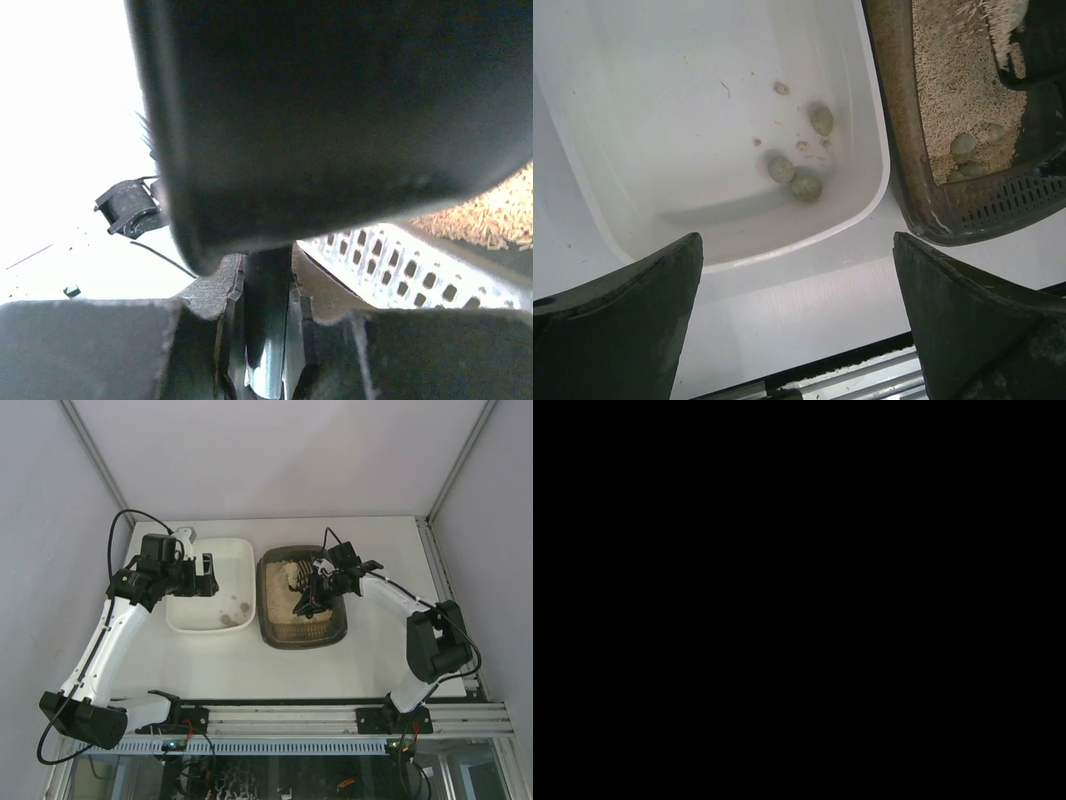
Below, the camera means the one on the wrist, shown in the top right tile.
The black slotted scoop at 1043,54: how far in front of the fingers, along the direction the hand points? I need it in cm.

Ignoring sideways offset, the black slotted scoop at 1043,54 is ahead of the fingertips along the gripper's pointing direction by 31.7 centimetres.

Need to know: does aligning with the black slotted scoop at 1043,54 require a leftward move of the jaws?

no

